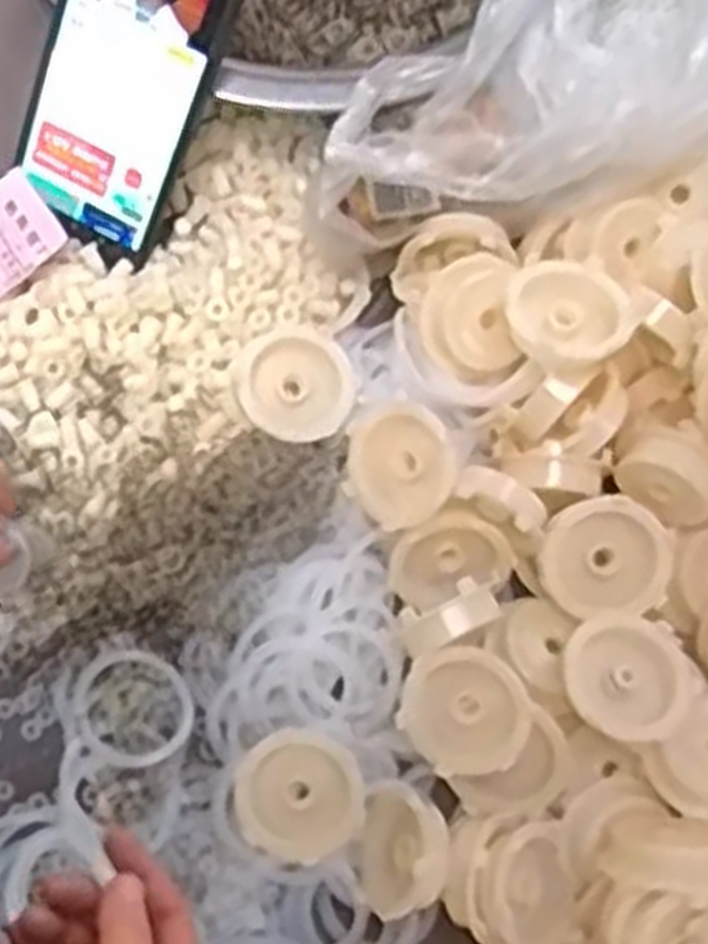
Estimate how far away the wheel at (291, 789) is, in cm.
53.1
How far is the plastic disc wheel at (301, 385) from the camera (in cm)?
55.8
